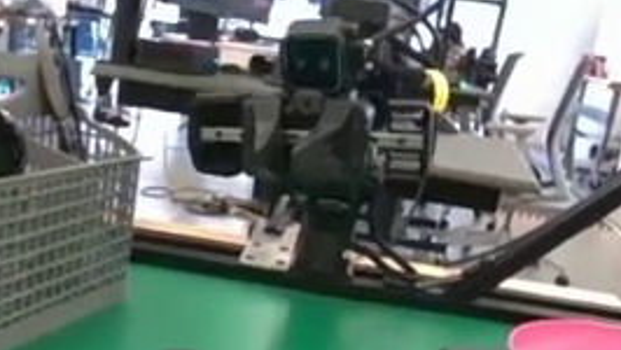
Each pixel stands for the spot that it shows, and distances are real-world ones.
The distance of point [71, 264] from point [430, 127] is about 30.0 centimeters.
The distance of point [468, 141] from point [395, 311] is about 91.4 centimeters.
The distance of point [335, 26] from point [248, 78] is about 91.9 centimeters.
